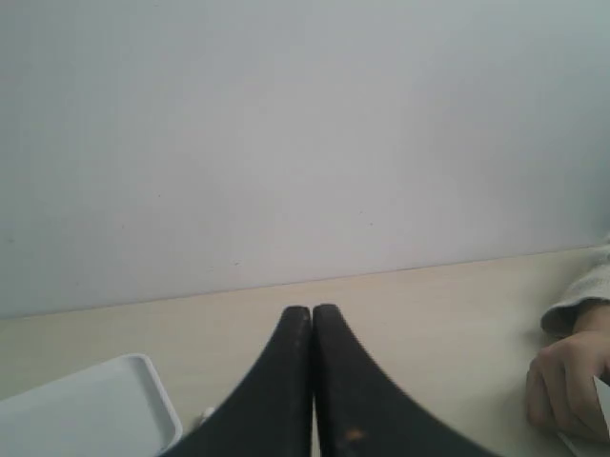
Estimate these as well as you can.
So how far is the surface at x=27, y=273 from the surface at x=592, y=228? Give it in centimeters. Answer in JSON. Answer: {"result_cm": 86.6}
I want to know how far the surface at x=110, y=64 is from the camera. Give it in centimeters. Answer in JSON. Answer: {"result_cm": 61.6}
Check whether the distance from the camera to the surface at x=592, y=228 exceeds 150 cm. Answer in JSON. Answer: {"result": false}
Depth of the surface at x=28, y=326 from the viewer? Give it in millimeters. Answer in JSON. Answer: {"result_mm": 689}
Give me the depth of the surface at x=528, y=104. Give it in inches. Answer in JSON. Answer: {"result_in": 26.5}
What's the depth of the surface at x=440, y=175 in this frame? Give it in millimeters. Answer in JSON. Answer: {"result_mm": 698}
